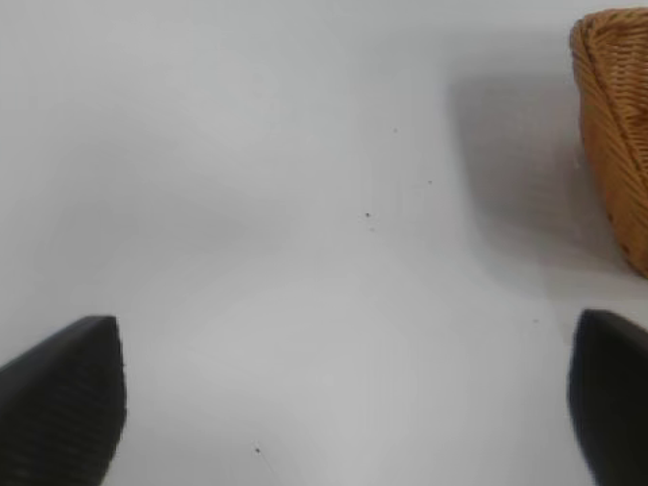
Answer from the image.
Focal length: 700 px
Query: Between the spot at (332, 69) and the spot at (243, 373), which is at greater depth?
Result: the spot at (332, 69)
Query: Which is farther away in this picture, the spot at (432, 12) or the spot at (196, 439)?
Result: the spot at (432, 12)
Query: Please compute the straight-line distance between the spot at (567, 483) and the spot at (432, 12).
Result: 39.8 cm
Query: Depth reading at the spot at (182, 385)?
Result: 38.5 cm
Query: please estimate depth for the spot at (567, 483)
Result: 35.6 cm
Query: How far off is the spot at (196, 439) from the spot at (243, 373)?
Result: 4.3 cm
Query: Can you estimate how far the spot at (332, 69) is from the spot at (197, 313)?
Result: 23.6 cm
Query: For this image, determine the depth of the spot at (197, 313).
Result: 41.2 cm
